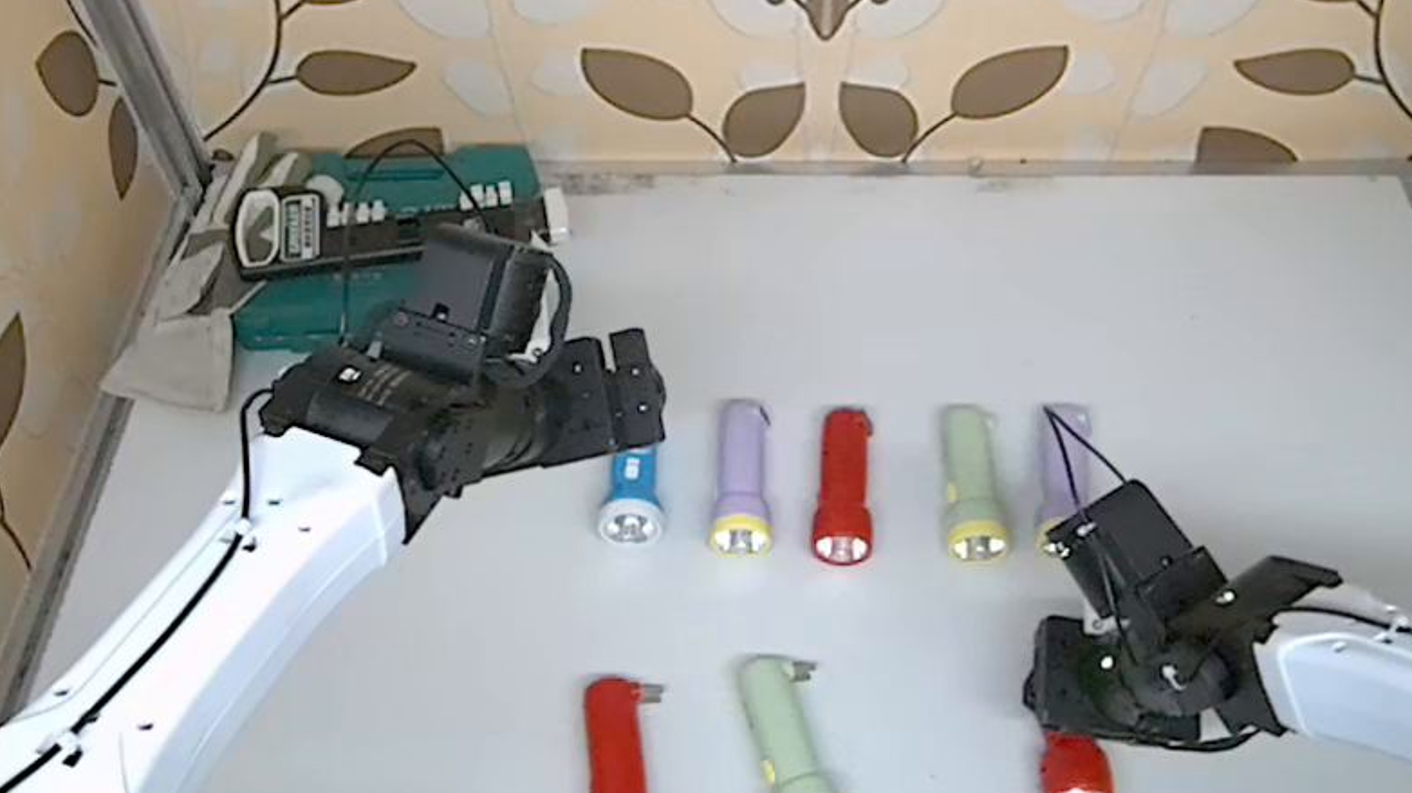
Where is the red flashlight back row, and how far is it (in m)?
(842, 533), 0.964 m
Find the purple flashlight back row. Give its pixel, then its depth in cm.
(739, 528), 96.4 cm
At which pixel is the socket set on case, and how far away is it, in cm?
(268, 232), 109.9 cm
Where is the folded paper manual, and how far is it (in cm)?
(185, 358), 109.3 cm
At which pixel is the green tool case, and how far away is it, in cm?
(289, 311), 106.8 cm
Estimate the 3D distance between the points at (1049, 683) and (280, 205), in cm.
72.2
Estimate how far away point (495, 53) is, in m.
1.16
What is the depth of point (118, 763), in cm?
43.7
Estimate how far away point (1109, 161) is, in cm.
126.4
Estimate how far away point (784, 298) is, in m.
1.21
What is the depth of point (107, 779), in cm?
43.3
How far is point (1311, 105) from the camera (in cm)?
120.4
